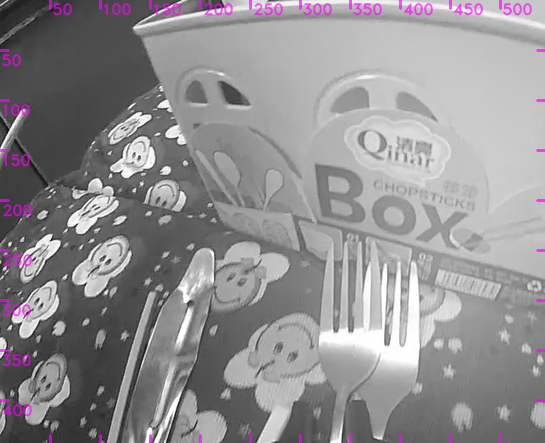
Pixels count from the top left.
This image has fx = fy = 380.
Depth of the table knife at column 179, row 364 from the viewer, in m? 0.142
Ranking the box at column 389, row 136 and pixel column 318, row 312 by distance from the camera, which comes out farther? pixel column 318, row 312
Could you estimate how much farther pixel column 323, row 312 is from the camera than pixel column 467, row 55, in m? 0.064
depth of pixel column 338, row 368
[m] 0.125
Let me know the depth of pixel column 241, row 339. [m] 0.145
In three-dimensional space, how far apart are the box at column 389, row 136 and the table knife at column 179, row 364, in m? 0.114
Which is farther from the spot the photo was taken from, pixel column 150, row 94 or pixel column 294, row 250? pixel column 150, row 94
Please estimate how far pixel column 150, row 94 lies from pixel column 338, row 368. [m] 0.320
